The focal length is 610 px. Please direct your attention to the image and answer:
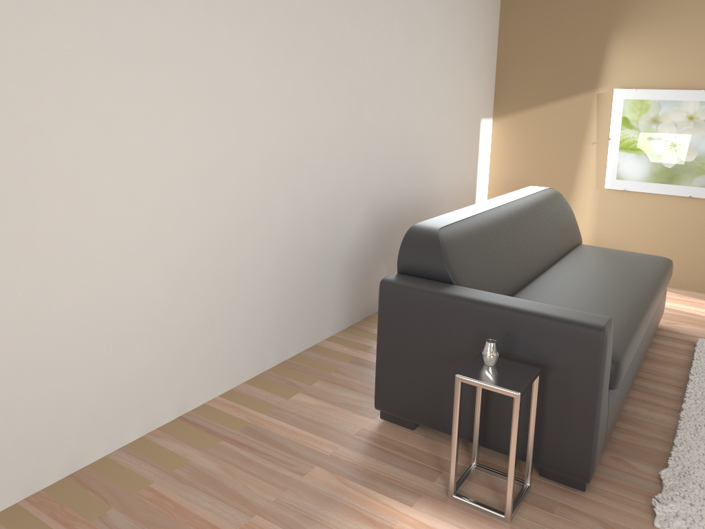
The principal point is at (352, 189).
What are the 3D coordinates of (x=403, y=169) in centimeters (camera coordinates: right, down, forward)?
(35, -14, 416)

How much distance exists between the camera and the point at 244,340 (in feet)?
9.72

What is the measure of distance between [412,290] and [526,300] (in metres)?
0.45

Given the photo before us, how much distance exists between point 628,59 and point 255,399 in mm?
3904

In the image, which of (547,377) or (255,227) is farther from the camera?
(255,227)

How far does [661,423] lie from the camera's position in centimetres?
274

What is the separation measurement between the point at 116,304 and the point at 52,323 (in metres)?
0.25

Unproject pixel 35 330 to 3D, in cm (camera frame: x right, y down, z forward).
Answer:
(-108, 48, 206)

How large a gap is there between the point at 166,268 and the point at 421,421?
124cm

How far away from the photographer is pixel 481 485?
225 centimetres

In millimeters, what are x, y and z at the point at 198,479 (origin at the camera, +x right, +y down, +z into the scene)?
(-565, 1065, 2225)

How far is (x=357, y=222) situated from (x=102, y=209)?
1.79 m

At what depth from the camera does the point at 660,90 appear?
4.71 metres

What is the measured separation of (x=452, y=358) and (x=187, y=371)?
3.81ft

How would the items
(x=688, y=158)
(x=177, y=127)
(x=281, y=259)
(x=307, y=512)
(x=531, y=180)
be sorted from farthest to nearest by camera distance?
(x=531, y=180) → (x=688, y=158) → (x=281, y=259) → (x=177, y=127) → (x=307, y=512)

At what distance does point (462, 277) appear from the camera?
102 inches

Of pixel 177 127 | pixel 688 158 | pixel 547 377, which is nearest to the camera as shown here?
pixel 547 377

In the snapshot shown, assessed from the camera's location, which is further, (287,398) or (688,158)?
(688,158)

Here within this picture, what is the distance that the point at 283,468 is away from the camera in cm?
231

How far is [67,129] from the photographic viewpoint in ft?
6.80

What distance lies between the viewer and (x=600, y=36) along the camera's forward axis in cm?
494

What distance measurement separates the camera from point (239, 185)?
2816 millimetres

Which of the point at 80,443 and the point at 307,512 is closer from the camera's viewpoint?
the point at 307,512
